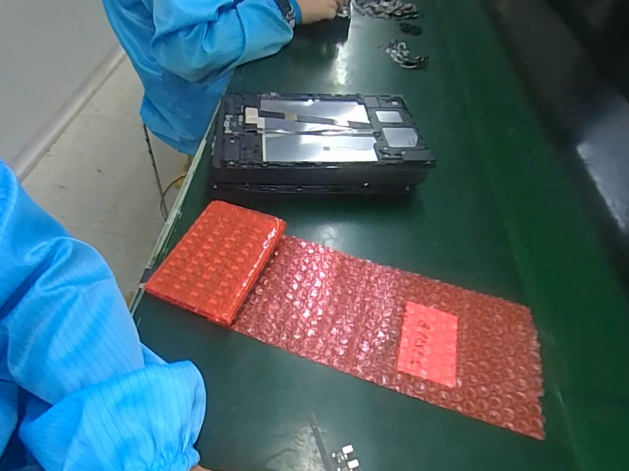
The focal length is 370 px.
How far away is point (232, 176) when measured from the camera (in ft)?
1.302

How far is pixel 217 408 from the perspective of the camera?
0.294m

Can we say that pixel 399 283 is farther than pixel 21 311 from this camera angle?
Yes

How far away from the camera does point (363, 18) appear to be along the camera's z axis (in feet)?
2.487

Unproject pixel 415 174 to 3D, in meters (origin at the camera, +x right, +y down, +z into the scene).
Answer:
(0.112, -0.069, 0.423)

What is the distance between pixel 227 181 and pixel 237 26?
13.68 inches

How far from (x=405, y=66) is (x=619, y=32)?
81.0 centimetres

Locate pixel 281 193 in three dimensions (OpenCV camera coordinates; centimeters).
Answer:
(-3.8, -4.8, 41.8)

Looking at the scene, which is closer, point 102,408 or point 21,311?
point 102,408

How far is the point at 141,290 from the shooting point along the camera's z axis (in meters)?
0.347

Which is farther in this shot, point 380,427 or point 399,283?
point 399,283

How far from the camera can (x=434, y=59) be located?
66.7 cm

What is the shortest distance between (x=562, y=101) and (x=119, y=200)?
1529 millimetres

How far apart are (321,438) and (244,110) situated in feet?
1.202

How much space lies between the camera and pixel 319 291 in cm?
36.3

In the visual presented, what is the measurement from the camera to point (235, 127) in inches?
16.77

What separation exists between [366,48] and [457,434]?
0.651m

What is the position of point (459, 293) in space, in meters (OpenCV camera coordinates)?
(0.143, 0.058, 0.378)

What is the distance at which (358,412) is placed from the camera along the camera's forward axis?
0.303 meters

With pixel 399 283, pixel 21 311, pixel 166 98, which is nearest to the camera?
pixel 21 311

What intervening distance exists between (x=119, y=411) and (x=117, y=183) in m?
1.306

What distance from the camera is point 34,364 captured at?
250mm

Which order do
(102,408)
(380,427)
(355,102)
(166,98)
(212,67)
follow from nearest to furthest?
1. (102,408)
2. (380,427)
3. (355,102)
4. (212,67)
5. (166,98)
